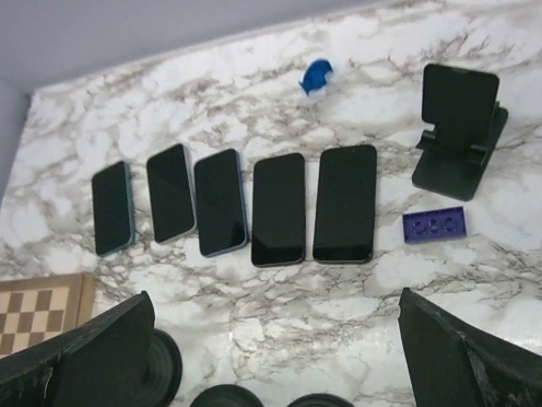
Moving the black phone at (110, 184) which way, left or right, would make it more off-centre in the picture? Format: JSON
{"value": "left"}
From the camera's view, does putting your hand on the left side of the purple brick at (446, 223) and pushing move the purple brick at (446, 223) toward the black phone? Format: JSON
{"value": "no"}
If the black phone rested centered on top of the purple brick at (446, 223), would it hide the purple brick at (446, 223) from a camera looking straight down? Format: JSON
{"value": "yes"}
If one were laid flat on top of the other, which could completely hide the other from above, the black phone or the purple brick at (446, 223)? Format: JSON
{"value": "the black phone"}
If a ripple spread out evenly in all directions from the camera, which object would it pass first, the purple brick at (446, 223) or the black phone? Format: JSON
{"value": "the purple brick"}
